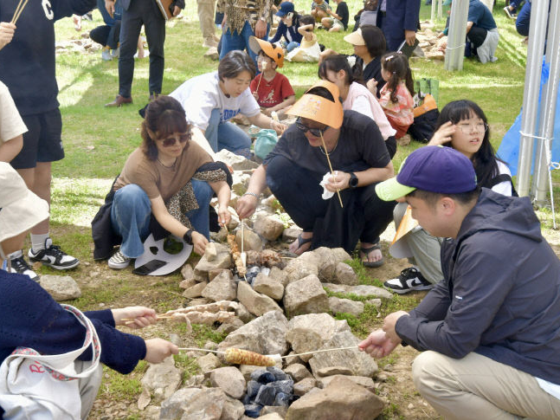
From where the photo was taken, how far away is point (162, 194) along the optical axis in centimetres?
419

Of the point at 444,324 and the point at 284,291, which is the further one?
the point at 284,291

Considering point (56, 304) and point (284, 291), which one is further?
point (284, 291)

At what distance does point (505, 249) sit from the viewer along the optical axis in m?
2.22

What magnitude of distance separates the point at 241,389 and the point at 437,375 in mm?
928

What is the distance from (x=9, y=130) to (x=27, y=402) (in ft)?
6.46

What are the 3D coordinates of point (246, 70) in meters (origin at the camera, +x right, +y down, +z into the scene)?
(-0.27, -1.10, 4.91)

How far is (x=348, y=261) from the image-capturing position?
4.26 meters

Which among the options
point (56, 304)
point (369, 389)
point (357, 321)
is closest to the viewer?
point (56, 304)

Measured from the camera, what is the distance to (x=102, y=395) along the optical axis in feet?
9.89

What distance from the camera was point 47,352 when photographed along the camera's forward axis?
2058 millimetres

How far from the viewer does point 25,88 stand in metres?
4.03

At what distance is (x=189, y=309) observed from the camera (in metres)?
3.37

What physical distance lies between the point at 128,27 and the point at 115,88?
58.8 inches

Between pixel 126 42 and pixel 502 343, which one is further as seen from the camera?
pixel 126 42

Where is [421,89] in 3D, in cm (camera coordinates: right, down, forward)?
(166, -141, 724)

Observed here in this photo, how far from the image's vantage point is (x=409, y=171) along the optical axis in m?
2.40

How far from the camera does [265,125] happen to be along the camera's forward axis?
563 cm

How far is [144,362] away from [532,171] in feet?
11.9

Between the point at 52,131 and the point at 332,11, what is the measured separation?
10.9 m

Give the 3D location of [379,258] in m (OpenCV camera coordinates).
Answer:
(0.71, 0.35, 4.45)

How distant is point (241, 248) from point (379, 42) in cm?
334

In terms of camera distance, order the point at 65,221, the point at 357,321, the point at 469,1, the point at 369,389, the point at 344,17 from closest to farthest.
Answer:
1. the point at 369,389
2. the point at 357,321
3. the point at 65,221
4. the point at 469,1
5. the point at 344,17
